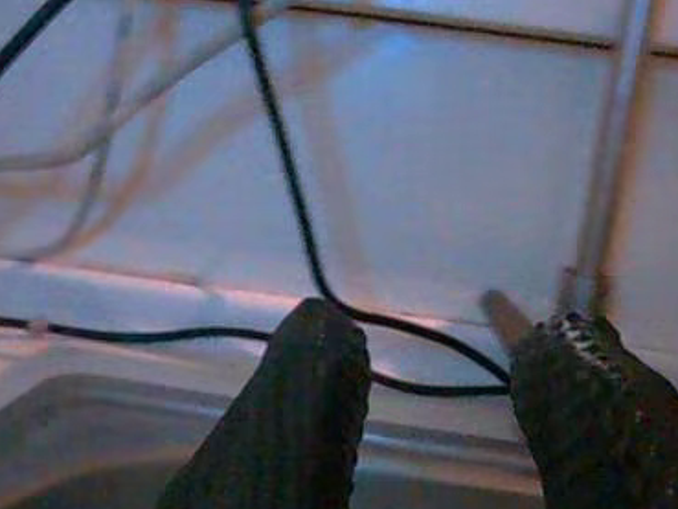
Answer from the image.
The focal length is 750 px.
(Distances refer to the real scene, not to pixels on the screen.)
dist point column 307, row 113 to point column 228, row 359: 6 in.
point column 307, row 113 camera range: 16 in.
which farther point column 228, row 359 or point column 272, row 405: Point column 228, row 359.
